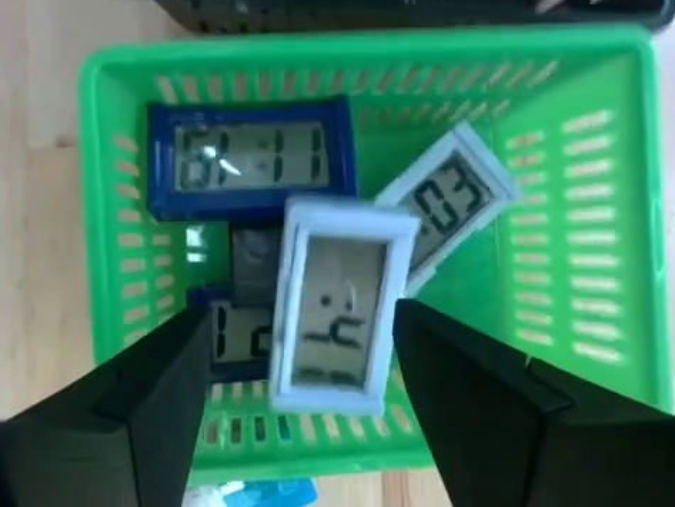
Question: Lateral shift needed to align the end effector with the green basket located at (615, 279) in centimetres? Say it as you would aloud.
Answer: Right by nine centimetres.

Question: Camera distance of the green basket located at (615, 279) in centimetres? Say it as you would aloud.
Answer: Thirteen centimetres.

